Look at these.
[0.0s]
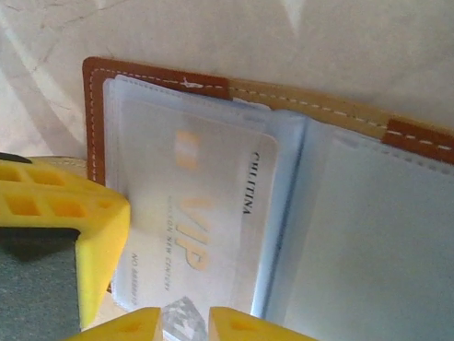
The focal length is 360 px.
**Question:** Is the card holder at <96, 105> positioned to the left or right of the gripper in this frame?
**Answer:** left

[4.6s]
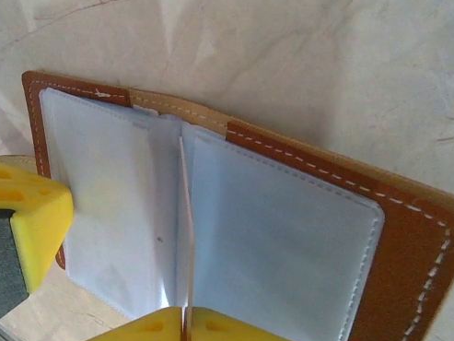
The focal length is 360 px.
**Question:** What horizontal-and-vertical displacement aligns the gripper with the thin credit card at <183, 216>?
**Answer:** left by 0.000 meters / up by 0.014 meters

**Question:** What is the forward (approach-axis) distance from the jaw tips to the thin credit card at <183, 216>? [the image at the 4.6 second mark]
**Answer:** about 0.033 meters

